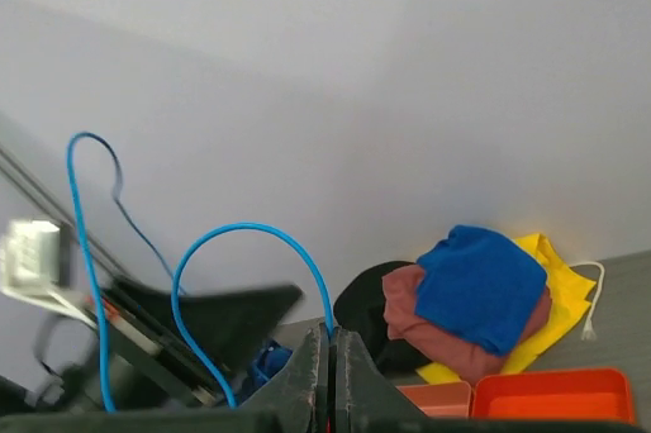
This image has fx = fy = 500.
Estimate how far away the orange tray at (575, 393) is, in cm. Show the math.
True span ~ 18.6 cm
Edges: (476, 391), (630, 396)
Span in the image = sqrt((630 - 476)**2 + (396 - 391)**2) = 154 px
Distance from the camera = focal length * true span / span in the image = 500 * 18.6 / 154 = 60.4 cm
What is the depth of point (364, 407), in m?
0.087
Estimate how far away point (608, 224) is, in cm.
74.0
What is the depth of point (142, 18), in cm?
65.1
